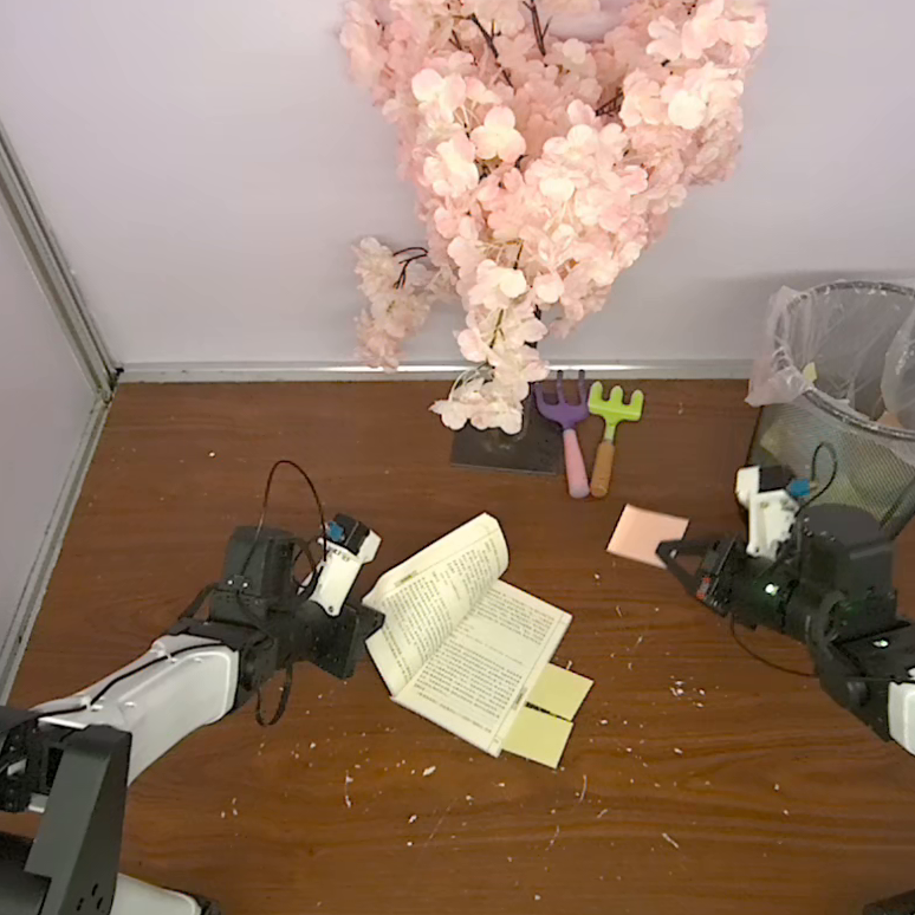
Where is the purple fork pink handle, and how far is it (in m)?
(564, 411), 1.184 m
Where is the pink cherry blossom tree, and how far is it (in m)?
(526, 153), 0.674 m
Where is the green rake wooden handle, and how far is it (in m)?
(612, 408), 1.178 m
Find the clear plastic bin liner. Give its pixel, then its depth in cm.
(910, 369), 95.7 cm
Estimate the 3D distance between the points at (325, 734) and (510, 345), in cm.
45.5
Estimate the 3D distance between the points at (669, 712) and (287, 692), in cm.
40.2
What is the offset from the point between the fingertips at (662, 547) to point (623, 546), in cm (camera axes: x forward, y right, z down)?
3.4, -3.2, 0.3
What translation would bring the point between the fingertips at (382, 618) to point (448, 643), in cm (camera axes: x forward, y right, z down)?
3.6, 7.1, 3.5
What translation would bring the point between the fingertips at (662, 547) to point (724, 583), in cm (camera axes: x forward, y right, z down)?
-9.9, 3.0, 1.9
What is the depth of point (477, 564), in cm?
93.7
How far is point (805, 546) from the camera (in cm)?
67.4
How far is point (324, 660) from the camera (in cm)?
83.2
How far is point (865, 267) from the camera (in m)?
1.139
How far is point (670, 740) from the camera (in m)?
0.899
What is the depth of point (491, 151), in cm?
67.4
